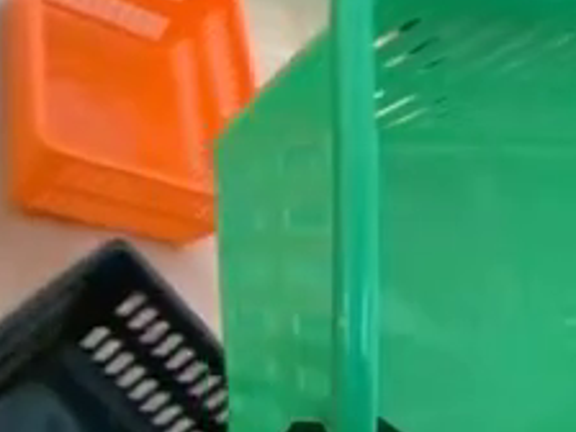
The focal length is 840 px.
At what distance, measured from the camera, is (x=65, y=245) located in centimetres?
34.9

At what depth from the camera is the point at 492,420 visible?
164mm

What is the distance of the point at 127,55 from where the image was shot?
17.26 inches

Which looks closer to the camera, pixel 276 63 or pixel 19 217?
pixel 19 217

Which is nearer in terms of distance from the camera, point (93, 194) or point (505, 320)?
point (505, 320)

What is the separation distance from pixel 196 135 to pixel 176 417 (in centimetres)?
15.1

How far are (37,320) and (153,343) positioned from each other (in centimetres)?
5.3

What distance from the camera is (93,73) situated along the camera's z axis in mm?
417

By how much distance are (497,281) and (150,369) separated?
0.586 ft

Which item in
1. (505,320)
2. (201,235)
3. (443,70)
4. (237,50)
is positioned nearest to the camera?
(443,70)

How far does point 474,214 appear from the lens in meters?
0.167

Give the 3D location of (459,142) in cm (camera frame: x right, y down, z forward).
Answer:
(3.3, -1.4, 16.5)

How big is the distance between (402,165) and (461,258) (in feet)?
0.072

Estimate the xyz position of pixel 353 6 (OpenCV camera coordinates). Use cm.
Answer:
(0.7, -2.2, 9.0)

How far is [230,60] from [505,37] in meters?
0.302

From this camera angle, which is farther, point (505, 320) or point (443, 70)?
point (505, 320)

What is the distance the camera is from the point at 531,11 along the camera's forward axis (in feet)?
0.365

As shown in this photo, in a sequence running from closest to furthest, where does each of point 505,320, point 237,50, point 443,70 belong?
point 443,70
point 505,320
point 237,50

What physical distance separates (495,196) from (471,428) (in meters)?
0.046

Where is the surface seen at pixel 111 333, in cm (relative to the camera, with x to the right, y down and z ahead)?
(-6.7, 4.4, 31.0)

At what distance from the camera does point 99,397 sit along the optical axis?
0.317 m

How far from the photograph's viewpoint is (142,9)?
1.420 ft

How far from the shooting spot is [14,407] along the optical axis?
0.293 m
